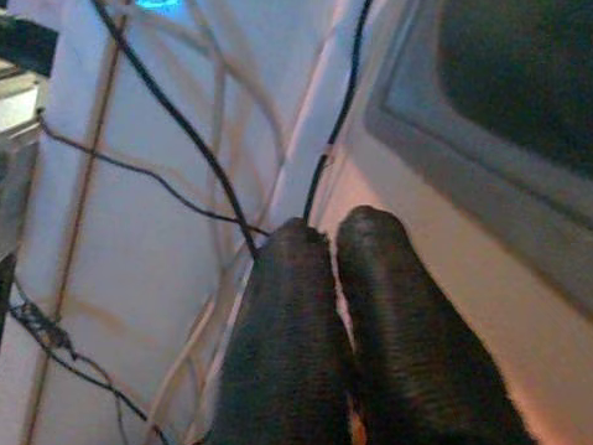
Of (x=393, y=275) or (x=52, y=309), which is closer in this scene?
(x=393, y=275)

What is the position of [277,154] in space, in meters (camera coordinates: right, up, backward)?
(-0.017, 0.061, -0.449)

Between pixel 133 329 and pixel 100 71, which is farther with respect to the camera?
pixel 133 329

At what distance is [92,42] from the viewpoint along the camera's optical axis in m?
0.376

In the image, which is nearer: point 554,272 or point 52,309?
point 554,272

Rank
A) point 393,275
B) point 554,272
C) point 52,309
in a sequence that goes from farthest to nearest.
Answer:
point 52,309
point 554,272
point 393,275

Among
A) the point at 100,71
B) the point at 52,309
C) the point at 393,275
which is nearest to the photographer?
the point at 393,275

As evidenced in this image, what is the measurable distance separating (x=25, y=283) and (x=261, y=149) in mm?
242

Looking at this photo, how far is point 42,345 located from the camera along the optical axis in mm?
476

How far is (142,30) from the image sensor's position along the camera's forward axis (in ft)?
1.241

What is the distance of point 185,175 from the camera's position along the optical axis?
1.406 feet

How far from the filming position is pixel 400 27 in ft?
1.157

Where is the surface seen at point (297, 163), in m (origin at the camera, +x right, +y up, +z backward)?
(0.001, 0.053, -0.446)

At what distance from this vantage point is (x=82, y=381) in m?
0.513

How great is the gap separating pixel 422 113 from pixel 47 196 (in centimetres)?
31.4

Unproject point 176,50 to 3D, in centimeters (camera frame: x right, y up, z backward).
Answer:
(-9.4, 13.4, -38.7)

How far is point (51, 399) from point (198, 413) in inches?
5.94

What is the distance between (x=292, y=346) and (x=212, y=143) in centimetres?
36.8

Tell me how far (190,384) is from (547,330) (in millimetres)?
434

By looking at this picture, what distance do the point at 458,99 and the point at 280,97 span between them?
19.0cm

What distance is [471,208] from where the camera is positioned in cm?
21.1

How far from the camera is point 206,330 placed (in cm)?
49.6

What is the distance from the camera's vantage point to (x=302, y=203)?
0.450 meters
